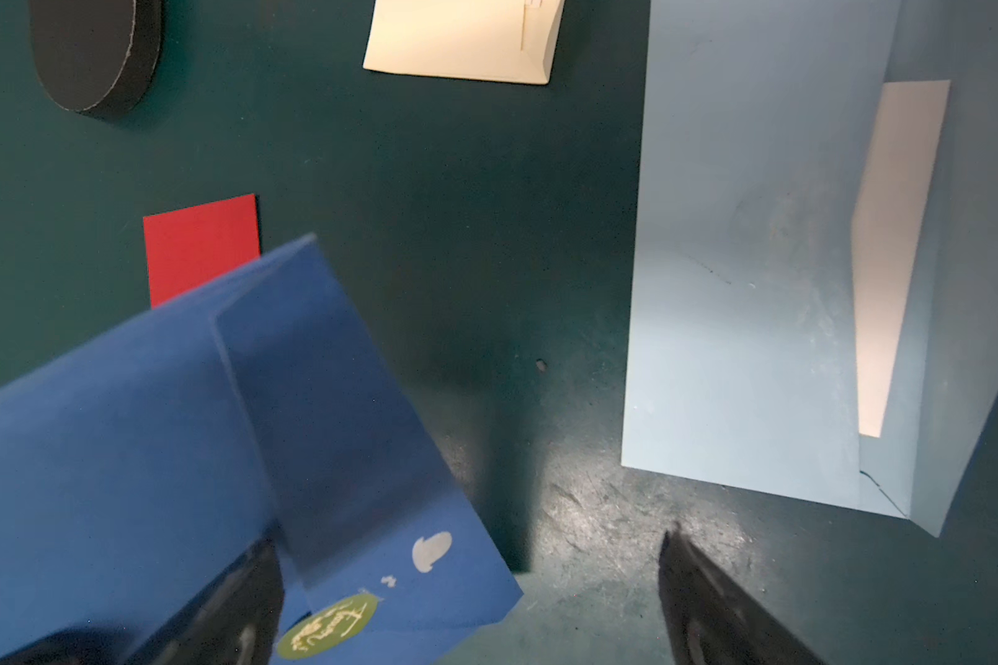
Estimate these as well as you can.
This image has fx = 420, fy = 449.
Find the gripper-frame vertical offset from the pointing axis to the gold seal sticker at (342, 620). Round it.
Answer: 2 in down
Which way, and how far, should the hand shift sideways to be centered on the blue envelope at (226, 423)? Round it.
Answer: 2 in to the left
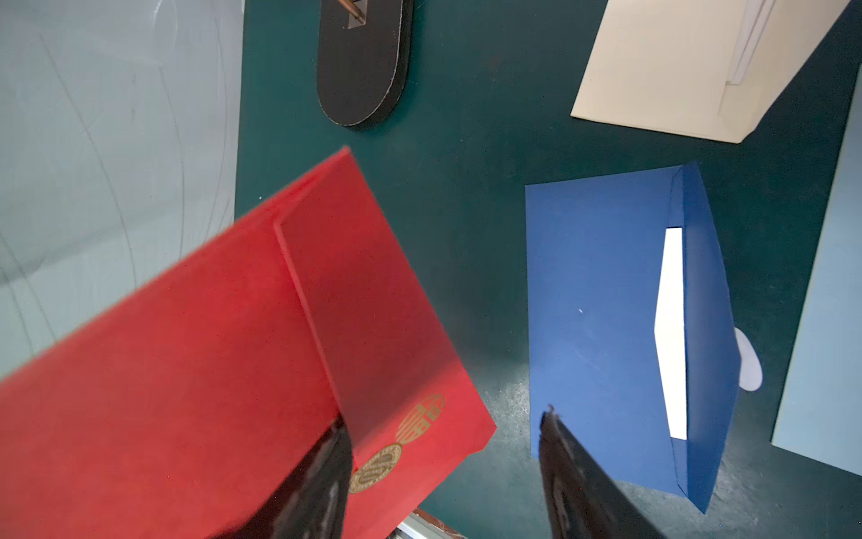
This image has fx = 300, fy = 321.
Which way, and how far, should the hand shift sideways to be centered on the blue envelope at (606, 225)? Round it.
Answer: 5 in to the right
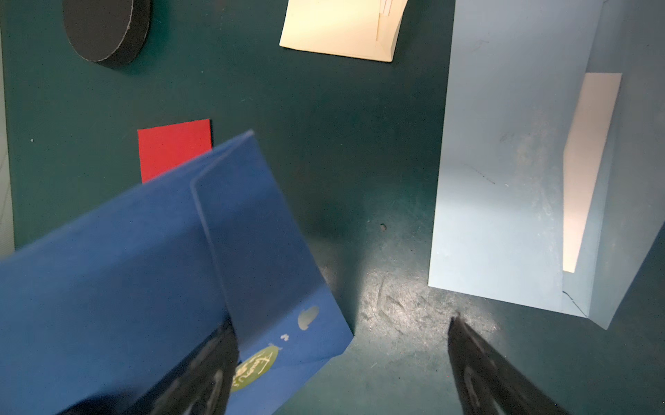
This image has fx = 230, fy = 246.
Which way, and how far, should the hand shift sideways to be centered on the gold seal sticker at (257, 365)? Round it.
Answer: 2 in to the left
